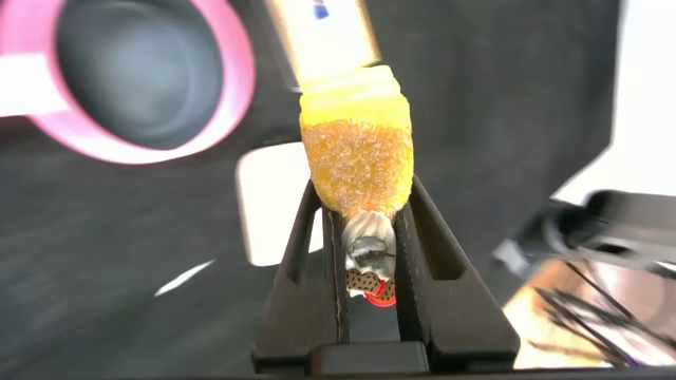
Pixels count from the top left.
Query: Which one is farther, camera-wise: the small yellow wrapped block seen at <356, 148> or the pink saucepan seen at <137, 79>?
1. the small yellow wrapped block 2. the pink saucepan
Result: 2
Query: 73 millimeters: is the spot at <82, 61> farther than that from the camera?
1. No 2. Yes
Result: 2
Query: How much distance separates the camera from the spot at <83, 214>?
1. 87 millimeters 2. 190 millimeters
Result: 2
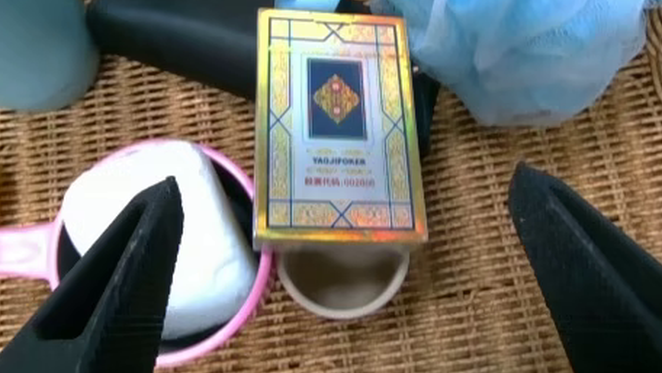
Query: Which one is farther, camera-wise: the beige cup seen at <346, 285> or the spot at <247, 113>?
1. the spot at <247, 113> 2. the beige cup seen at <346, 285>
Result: 1
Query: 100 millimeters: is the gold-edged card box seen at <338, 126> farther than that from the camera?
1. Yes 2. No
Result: 1
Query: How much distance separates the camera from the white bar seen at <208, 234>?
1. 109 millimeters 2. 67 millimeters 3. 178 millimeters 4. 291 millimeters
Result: 3
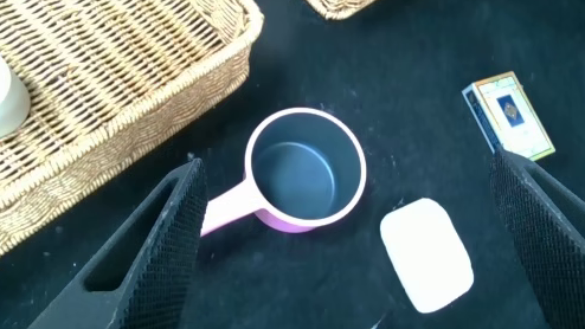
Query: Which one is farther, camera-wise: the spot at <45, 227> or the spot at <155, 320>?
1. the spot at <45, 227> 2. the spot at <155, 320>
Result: 1
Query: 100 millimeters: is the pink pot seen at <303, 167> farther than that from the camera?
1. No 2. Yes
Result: 2
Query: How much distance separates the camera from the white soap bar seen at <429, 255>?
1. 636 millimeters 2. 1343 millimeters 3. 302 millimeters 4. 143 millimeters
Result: 3
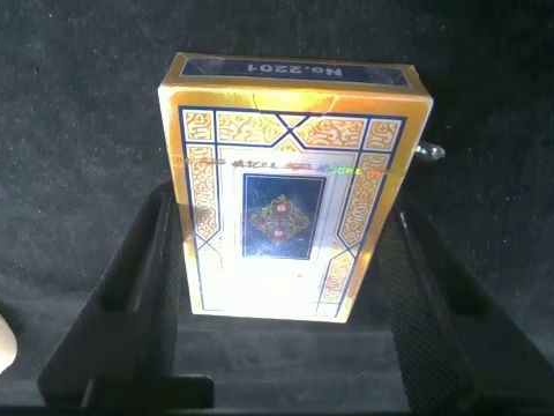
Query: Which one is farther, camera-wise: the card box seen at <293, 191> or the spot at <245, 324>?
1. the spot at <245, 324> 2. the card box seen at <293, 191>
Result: 1
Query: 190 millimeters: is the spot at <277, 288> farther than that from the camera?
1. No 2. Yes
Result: 1
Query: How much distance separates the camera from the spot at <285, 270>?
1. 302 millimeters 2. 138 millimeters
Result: 2
